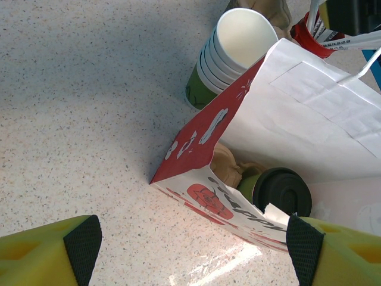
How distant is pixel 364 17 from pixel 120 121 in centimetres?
35.5

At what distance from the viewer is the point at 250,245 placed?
401mm

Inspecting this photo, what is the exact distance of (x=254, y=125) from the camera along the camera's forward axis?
0.292 m

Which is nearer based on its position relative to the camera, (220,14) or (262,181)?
(262,181)

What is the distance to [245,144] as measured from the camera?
34.7cm

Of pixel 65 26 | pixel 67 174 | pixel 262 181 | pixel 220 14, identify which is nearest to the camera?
pixel 262 181

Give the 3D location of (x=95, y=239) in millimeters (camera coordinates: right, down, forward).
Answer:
(-37, 37, 89)

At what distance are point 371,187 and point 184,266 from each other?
0.274 meters

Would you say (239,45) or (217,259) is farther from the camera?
(217,259)

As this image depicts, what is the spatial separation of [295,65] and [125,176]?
281mm

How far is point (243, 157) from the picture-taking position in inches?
15.23

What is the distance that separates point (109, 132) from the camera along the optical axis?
1.210 feet

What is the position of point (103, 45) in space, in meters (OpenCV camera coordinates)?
(-0.151, -0.169, 0.401)

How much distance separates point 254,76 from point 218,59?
5.60 inches

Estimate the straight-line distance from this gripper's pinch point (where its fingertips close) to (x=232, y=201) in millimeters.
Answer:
58

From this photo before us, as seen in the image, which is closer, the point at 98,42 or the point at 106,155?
the point at 106,155

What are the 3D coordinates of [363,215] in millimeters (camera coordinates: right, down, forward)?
(193, 81, 255)

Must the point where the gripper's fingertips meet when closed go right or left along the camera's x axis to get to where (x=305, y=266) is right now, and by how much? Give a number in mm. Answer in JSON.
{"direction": "right", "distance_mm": 38}

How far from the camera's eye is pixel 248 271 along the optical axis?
38.9 cm

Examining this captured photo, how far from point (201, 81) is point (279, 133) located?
13.2 cm

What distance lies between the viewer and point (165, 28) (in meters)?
0.451

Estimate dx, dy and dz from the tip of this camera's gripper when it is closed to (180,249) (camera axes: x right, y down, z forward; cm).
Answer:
(-1.7, 13.3, 26.9)

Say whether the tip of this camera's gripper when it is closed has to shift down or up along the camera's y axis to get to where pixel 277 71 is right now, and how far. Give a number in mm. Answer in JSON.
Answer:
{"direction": "up", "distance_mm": 93}

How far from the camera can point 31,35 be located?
14.35 inches

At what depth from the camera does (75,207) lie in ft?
1.076

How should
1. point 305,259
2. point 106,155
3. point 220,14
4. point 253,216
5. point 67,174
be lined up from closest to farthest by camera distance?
1. point 305,259
2. point 253,216
3. point 67,174
4. point 106,155
5. point 220,14

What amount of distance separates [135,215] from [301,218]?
1.005ft
